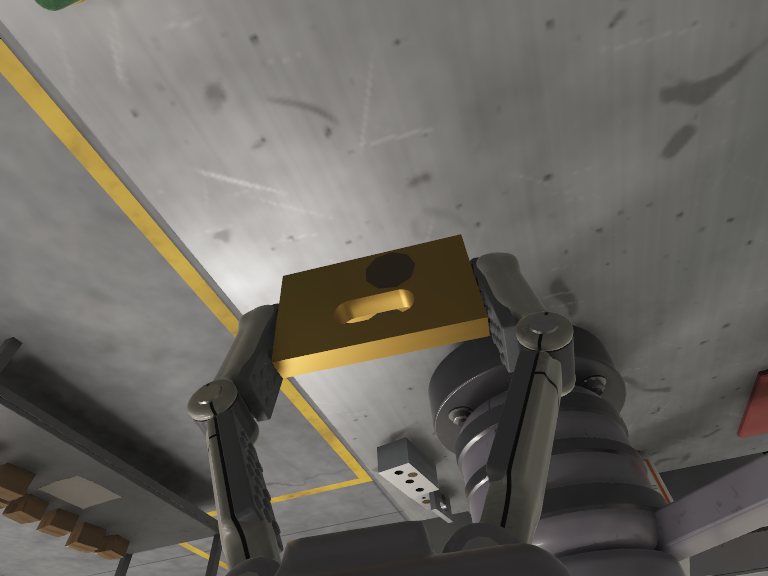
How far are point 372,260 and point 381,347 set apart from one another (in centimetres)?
3.2

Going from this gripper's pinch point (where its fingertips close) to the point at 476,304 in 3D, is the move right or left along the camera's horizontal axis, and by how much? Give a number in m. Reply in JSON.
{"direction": "right", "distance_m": 0.026}

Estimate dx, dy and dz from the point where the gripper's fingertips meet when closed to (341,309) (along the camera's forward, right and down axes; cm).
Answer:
(0.2, -1.1, -0.3)

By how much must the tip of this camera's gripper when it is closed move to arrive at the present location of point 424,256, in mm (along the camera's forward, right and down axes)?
(6, 14, -20)

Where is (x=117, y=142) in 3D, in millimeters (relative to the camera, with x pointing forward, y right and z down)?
(298, -181, -99)

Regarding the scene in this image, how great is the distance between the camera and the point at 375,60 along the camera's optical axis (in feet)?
0.90

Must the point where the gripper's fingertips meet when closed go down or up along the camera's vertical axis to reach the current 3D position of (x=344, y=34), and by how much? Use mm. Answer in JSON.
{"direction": "up", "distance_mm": 162}

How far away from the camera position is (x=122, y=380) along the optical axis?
1.79 meters

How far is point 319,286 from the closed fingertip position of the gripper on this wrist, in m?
0.02

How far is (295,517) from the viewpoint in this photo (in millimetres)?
2759

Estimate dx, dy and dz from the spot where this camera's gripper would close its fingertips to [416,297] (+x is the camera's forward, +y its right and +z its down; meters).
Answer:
(-0.005, 0.011, -0.007)

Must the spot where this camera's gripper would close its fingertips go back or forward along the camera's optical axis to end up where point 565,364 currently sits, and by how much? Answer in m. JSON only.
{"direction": "back", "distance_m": 0.034}

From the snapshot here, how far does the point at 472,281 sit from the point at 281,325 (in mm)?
57

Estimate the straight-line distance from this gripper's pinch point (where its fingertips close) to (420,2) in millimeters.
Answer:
217

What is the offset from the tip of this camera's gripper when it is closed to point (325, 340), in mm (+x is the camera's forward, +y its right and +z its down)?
(-7, -15, 5)

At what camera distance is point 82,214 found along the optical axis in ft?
4.22

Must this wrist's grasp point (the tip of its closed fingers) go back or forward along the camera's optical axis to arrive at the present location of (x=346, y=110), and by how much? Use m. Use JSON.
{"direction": "forward", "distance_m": 0.163}

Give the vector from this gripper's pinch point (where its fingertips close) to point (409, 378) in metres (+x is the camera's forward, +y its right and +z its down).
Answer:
(0.358, 0.030, 0.091)

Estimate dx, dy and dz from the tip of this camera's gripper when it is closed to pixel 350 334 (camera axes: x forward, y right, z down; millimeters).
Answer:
(-8, -8, 3)

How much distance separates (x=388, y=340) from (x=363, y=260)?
0.111 ft
